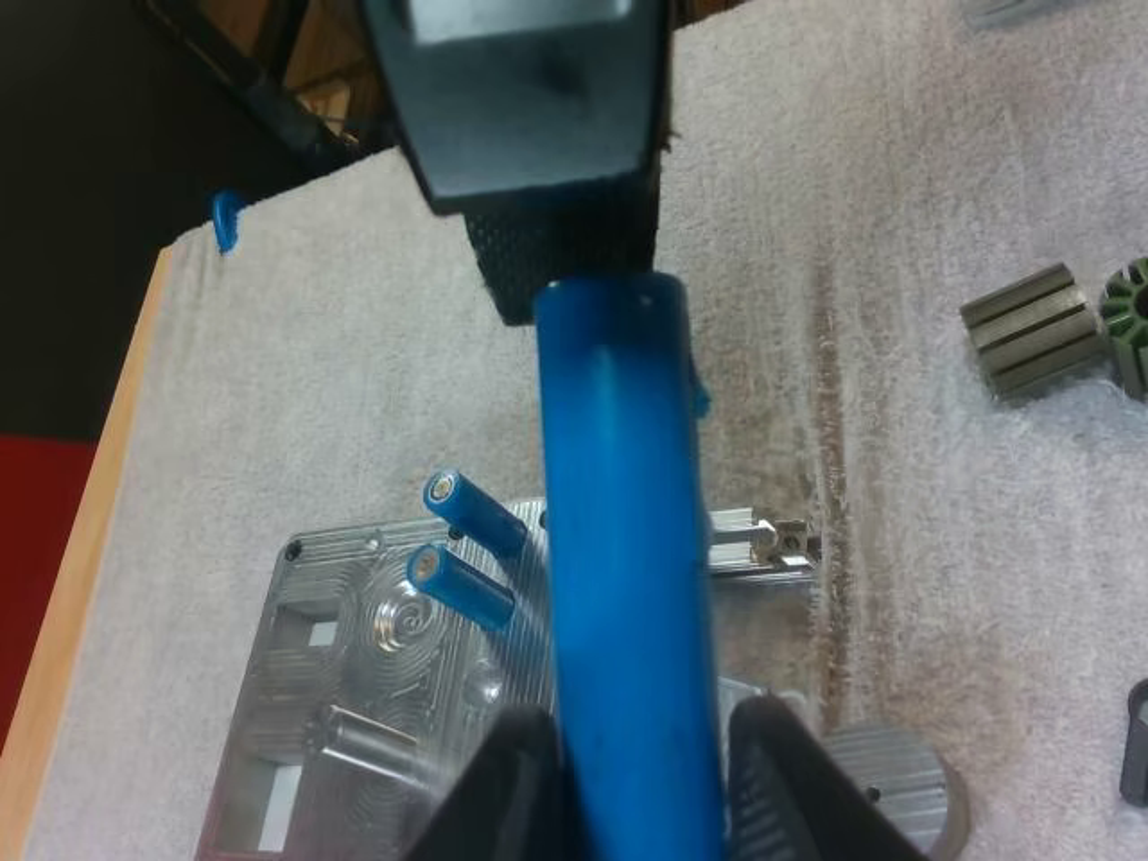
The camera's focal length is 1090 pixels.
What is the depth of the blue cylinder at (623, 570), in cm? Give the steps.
Physical size ≈ 1.4 cm
Opposite edges: (551, 575), (703, 565)
Size in pixels = √((703 - 551)² + (575 - 565)²) = 152 px
Distance = focal length × physical size / size in pixels = 1090 × 1.4 / 152 = 10.0 cm
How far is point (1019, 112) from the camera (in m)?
0.49
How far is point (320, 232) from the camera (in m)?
0.73
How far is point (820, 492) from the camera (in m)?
0.45
